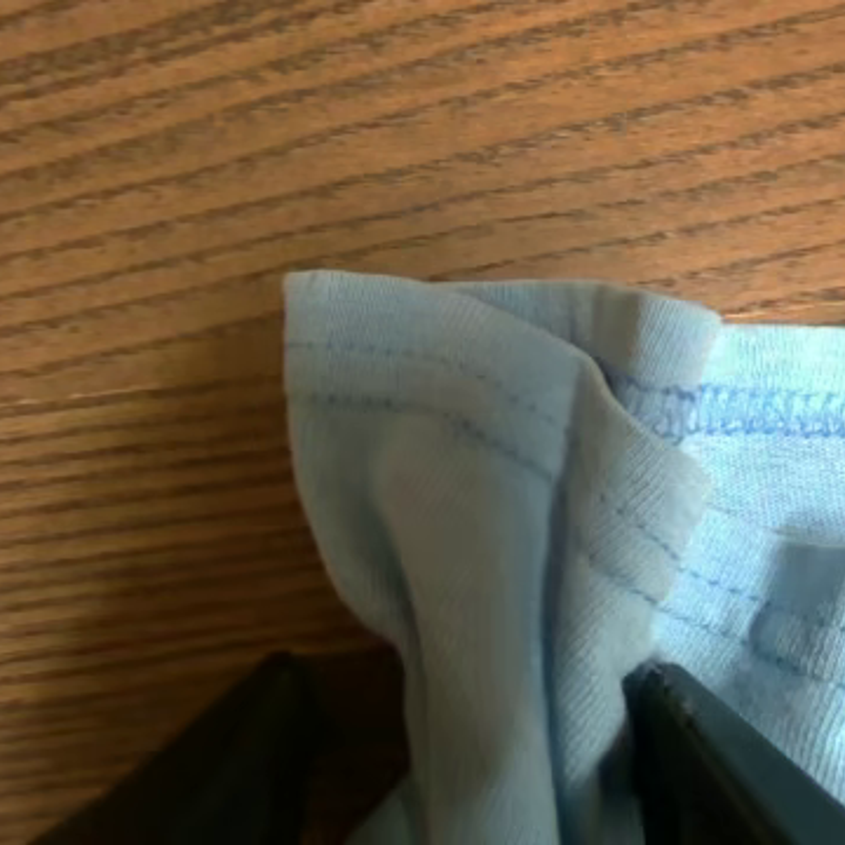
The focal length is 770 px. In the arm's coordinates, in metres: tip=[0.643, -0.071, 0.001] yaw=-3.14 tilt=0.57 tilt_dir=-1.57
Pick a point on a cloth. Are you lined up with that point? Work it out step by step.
Cloth: at (625, 482)
Going straight down, the gripper lands at: (471, 694)
Offset right in the picture ~ 0.019 m
Offset up in the picture ~ 0.026 m
Picture right, in the arm's axes = (cos(yaw), sin(yaw)) = (cos(-3.14), sin(-3.14)) = (-1.000, -0.002)
Picture up, in the arm's axes = (-sin(yaw), cos(yaw)) = (0.002, -1.000)
Move = offset right * picture right + offset up * picture up = 0.019 * (-1.000, -0.002) + 0.026 * (0.002, -1.000) = (-0.019, -0.026) m
Goal = tip + move = (0.643, -0.071) + (-0.019, -0.026) = (0.624, -0.097) m
Distance to move = sqrt((-0.019)**2 + (-0.026)**2) = 0.032 m
Lined up (within 0.02 m)? 0.032 >= 0.02, so no
